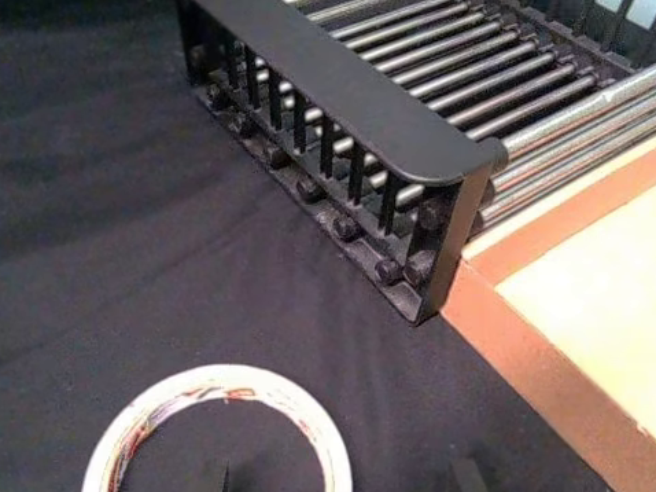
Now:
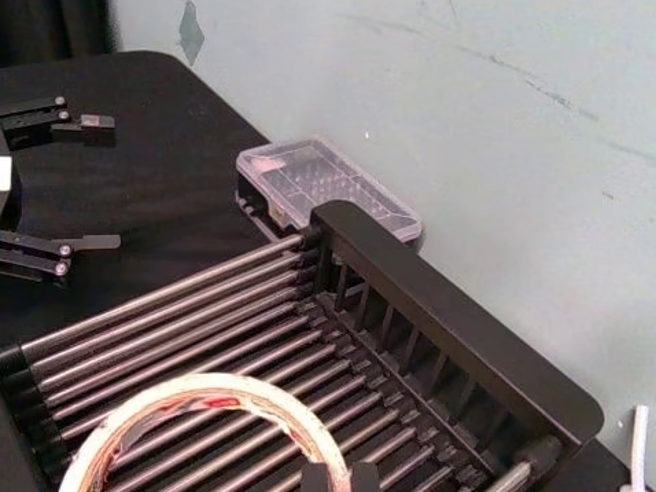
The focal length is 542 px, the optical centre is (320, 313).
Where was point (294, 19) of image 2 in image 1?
out of view
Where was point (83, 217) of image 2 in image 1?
out of view
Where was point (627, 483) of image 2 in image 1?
out of view
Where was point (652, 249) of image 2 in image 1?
out of view
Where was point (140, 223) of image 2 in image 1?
out of view
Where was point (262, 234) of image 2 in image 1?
out of view
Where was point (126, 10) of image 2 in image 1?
out of view
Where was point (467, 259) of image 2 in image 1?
out of view
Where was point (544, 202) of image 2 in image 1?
out of view
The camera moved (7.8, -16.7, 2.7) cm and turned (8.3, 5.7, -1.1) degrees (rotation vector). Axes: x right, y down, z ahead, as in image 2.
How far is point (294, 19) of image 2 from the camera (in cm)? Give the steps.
In image 1: out of view, so can't triangulate
Depth by eye ≈ 47.8 cm
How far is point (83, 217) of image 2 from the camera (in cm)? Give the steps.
In image 1: out of view, so can't triangulate
Depth by eye ≈ 46.9 cm
